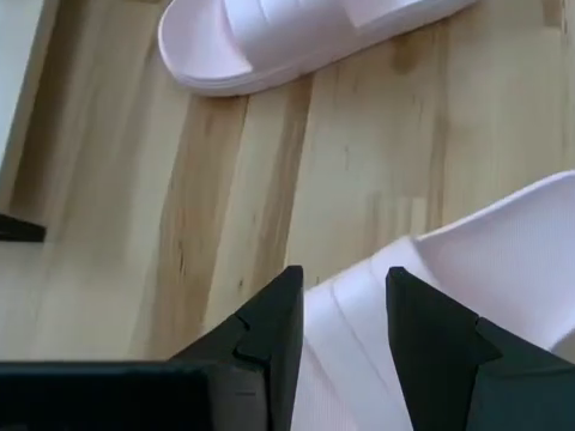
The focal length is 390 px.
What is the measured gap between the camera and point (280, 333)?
6.8 cm

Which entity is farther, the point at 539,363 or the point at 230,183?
the point at 230,183

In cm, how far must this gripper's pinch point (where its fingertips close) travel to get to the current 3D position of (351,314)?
10.8

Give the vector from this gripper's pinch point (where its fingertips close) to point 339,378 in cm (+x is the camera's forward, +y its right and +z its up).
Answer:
(10.5, 1.1, -7.1)

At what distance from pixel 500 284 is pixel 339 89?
0.174 meters

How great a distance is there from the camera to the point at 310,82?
29.0 cm

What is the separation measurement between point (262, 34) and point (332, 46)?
0.160 ft

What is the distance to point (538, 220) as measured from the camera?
0.229 m

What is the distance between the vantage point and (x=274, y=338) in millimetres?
66

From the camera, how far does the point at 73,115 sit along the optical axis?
30.4cm

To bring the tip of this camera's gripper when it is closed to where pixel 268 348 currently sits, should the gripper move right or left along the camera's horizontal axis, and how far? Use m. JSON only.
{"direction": "left", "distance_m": 0.021}

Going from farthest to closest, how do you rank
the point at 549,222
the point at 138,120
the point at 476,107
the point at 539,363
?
the point at 138,120
the point at 476,107
the point at 549,222
the point at 539,363

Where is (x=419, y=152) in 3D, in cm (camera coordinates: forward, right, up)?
(26.8, 9.4, 4.4)

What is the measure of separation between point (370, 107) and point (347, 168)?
0.165 ft

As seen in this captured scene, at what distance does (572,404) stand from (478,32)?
12.48 inches

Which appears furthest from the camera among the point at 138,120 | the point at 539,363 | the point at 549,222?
the point at 138,120

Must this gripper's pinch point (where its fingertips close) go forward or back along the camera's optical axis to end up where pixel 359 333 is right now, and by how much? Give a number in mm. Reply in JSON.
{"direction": "forward", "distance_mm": 98}

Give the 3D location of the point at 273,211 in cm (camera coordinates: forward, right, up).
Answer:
(27.1, -0.9, 0.3)

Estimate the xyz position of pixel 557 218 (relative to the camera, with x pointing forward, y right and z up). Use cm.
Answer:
(22.8, 16.8, -0.2)

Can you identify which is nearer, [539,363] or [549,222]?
[539,363]

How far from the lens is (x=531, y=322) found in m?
0.217

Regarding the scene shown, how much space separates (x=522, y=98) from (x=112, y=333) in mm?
331

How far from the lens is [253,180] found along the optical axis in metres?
0.277

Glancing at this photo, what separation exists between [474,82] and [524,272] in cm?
14.3

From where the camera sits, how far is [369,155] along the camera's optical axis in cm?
27.2

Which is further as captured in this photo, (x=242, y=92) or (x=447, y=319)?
(x=242, y=92)

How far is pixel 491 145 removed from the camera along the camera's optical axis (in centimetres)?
26.4
